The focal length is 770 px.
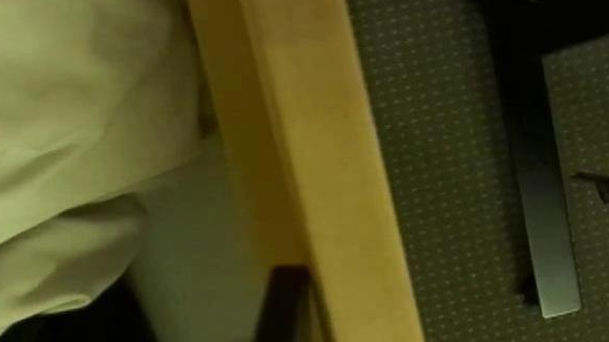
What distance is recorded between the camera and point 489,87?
4.588 ft

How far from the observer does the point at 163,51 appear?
0.742 feet

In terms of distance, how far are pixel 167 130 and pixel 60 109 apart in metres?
0.03

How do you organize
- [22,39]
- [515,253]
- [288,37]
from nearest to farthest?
[288,37] < [22,39] < [515,253]

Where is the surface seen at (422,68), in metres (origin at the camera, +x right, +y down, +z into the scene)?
(0.215, -0.185, 1.394)

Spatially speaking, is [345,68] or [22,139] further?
[22,139]

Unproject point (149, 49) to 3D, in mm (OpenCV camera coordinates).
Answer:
(-43, -34, 224)

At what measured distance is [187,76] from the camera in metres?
0.23

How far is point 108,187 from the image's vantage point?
0.777 ft

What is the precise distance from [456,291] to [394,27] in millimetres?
499

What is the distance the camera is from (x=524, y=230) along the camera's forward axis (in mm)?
1412

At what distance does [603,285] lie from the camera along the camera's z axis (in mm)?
1424

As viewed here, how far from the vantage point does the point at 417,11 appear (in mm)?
1388

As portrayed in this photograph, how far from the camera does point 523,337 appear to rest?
1424 millimetres

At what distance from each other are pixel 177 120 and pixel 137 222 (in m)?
0.05

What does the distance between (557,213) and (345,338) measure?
128.1 cm

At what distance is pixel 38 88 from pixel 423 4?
1.24 meters

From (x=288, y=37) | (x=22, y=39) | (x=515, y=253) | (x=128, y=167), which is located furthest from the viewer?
(x=515, y=253)

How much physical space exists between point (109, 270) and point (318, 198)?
133mm

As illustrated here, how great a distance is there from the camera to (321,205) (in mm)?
147

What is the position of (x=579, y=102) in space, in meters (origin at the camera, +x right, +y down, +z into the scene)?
(0.521, -0.131, 1.429)

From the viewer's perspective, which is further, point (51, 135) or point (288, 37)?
point (51, 135)

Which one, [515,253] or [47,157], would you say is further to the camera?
[515,253]
